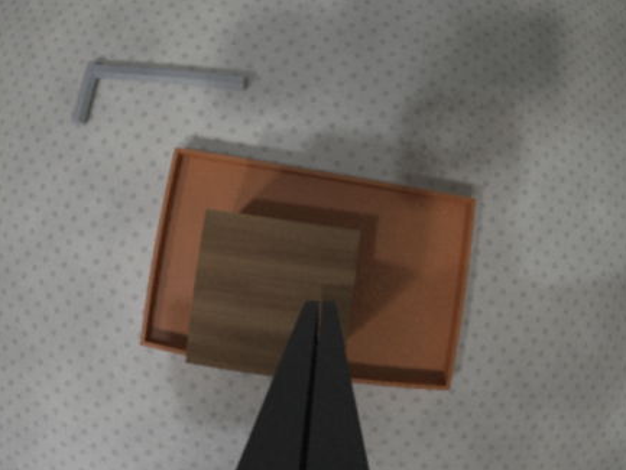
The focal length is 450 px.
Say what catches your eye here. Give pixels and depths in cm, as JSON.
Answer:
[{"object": "tray", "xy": [389, 269], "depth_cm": 20.2}, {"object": "block", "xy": [263, 287], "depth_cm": 14.7}, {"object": "hex key", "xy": [151, 77], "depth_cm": 20.1}]

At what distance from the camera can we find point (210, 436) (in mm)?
195

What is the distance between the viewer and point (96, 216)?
0.656 feet

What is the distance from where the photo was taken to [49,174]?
20.0 cm

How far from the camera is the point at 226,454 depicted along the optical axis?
19.4 cm

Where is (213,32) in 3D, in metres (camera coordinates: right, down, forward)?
(-0.052, -0.103, 0.210)

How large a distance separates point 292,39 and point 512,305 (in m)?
0.174

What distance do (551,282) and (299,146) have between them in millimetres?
146

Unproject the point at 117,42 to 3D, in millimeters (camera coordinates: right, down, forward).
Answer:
(-105, -100, 207)

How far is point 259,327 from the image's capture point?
146 mm

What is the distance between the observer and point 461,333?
205 mm

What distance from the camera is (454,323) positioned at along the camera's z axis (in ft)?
0.647

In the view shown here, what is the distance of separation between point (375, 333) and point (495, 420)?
0.081 m

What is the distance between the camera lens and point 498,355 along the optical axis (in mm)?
205

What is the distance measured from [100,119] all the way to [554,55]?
0.254 m
